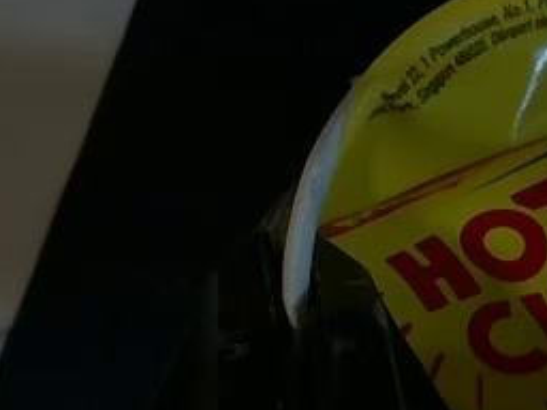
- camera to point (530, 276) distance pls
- 140 millimetres.
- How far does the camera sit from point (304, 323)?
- Estimated at 87 millimetres.
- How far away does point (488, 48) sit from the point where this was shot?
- Its depth is about 124 millimetres.
